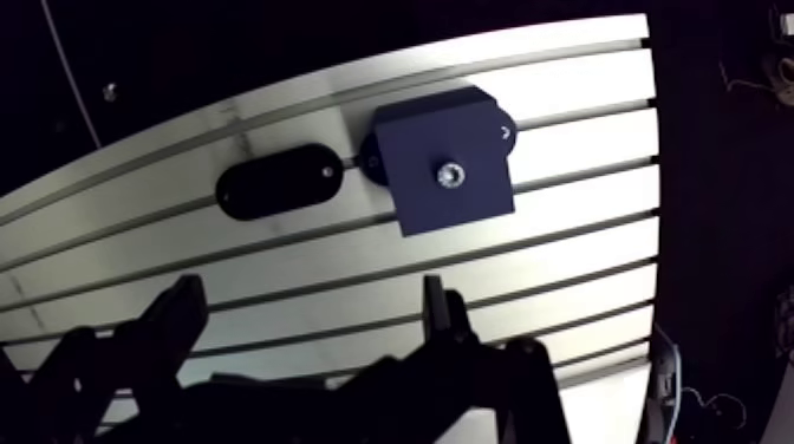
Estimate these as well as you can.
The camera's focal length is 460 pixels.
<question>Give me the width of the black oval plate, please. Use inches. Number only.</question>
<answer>1.7</answer>
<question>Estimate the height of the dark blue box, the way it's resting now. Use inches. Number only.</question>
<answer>3.1</answer>
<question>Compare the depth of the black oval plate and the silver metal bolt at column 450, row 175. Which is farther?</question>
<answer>black oval plate</answer>
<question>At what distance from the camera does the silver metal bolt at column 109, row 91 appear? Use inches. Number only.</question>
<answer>44.3</answer>
